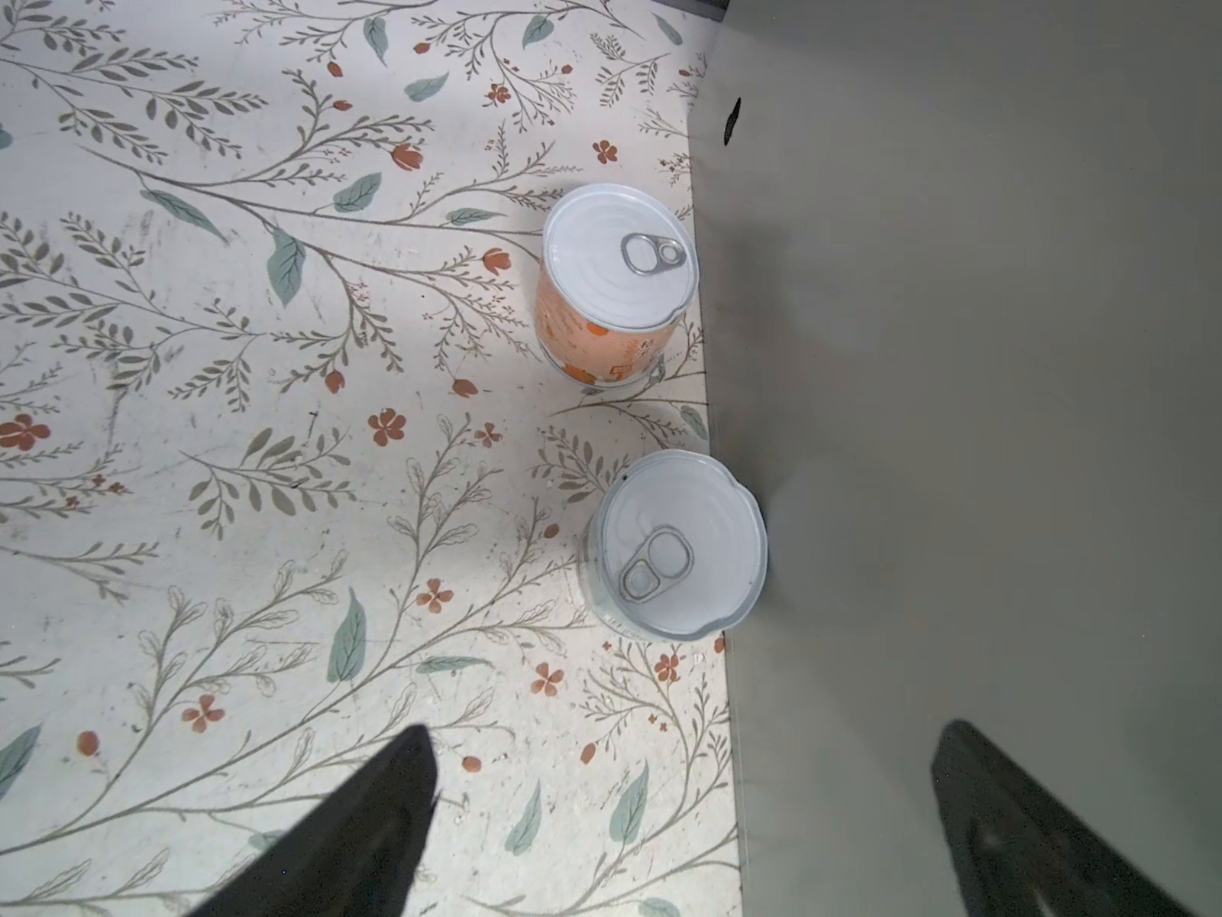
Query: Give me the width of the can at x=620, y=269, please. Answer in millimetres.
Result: About 73 mm.
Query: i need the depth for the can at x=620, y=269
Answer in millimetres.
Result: About 243 mm.
